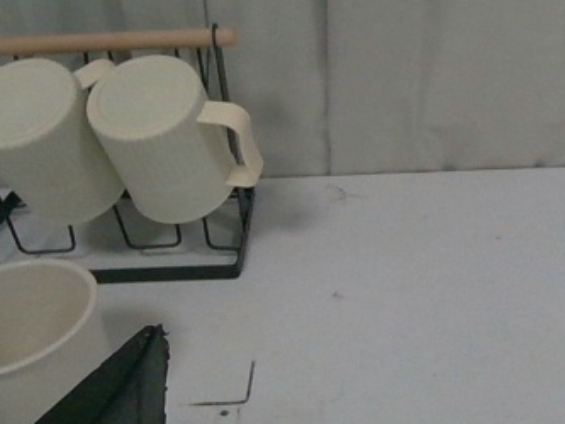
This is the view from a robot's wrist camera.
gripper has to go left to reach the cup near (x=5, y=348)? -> Yes.
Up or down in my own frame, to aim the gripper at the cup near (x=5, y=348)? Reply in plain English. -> For pointing at the cup near (x=5, y=348), the required vertical shift in the gripper's frame is down.
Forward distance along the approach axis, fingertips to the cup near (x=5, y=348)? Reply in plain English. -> For the fingertips to be even with the cup near (x=5, y=348), the arm must advance 0.220 m.
